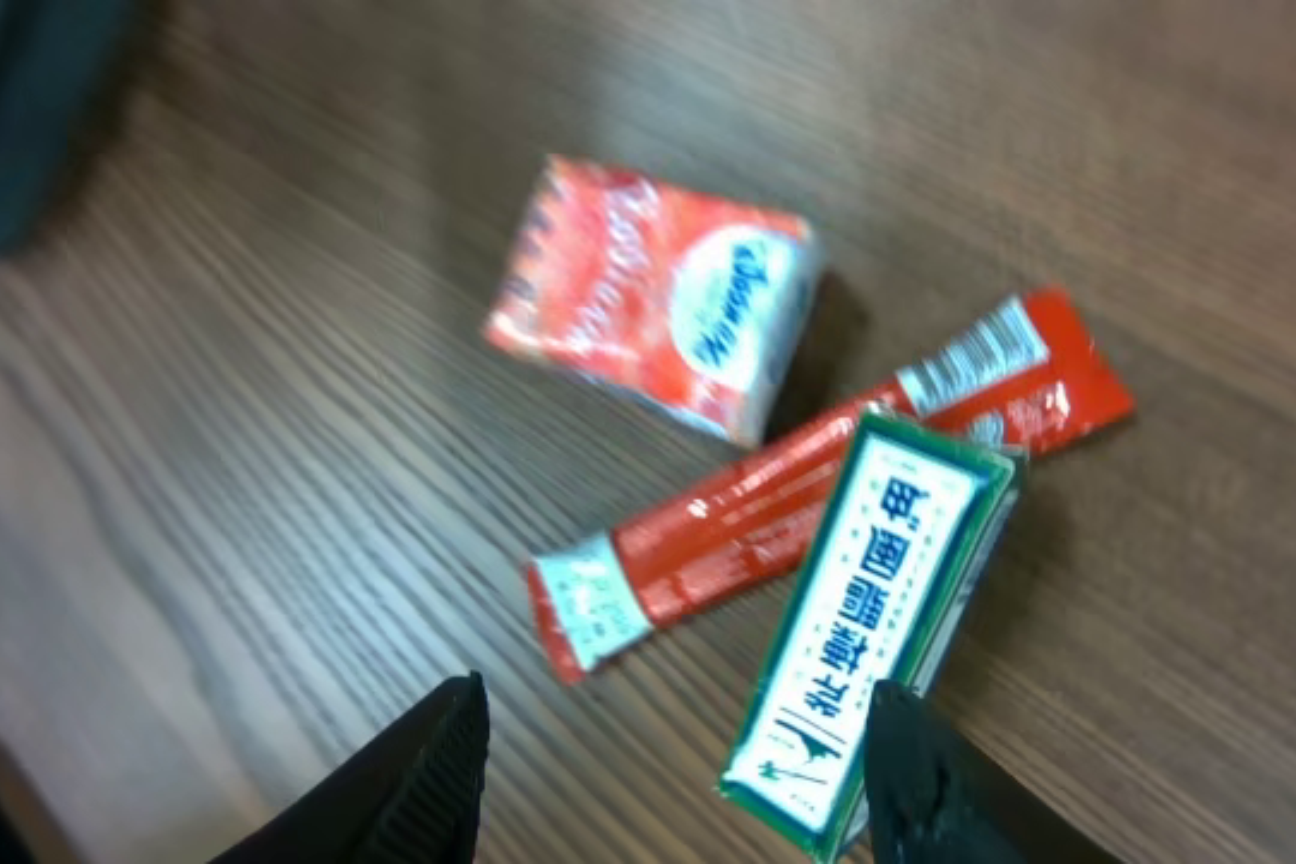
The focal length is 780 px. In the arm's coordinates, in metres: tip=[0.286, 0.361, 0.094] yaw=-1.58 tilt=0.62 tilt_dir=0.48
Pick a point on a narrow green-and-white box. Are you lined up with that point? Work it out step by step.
Narrow green-and-white box: at (925, 495)
Where the gripper would land, going straight down: (787, 629)
Gap right in the picture ≈ 0.029 m
Gap up in the picture ≈ 0.028 m
Picture right, in the arm's axes = (cos(yaw), sin(yaw)) = (cos(-1.58), sin(-1.58)) = (-0.009, -1.000)
Picture up, in the arm's axes = (-sin(yaw), cos(yaw)) = (1.000, -0.009)
Move = gap right × picture right + gap up × picture up = 0.029 × (-0.009, -1.000) + 0.028 × (1.000, -0.009) = (0.028, -0.029) m
New position = tip + move = (0.286, 0.361) + (0.028, -0.029) = (0.314, 0.332) m
Length of the move = √(0.028² + (-0.029)²) = 0.040 m
Lined up (within 0.02 m)? 0.040 ≥ 0.02, so no
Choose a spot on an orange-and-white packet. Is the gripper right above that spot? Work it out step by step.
Orange-and-white packet: at (1021, 387)
Where the gripper would land, going straight down: (787, 629)
Gap right in the picture ≈ 0.050 m
Gap up in the picture ≈ 0.053 m
Picture right, in the arm's axes = (cos(yaw), sin(yaw)) = (cos(-1.58), sin(-1.58)) = (-0.009, -1.000)
Picture up, in the arm's axes = (-sin(yaw), cos(yaw)) = (1.000, -0.009)
Move = gap right × picture right + gap up × picture up = 0.050 × (-0.009, -1.000) + 0.053 × (1.000, -0.009) = (0.053, -0.050) m
New position = tip + move = (0.286, 0.361) + (0.053, -0.050) = (0.339, 0.311) m
Length of the move = √(0.053² + (-0.050)²) = 0.073 m
Lined up (within 0.02 m)? 0.073 ≥ 0.02, so no
